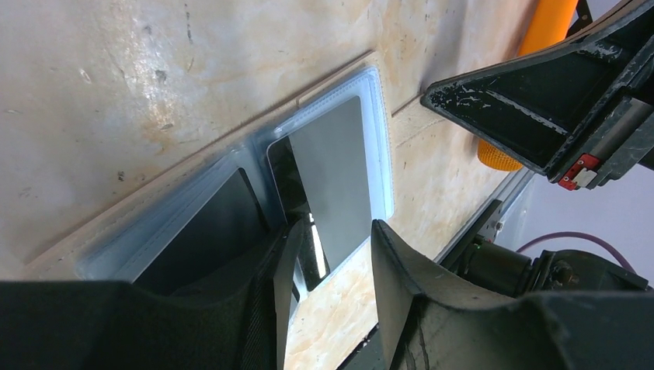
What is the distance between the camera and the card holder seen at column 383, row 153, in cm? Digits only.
19.7

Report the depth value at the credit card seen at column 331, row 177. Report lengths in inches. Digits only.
6.6

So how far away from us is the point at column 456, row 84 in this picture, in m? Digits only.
0.192

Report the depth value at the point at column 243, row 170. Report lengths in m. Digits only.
0.129

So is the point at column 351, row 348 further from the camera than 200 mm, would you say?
yes

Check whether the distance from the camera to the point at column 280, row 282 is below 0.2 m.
yes

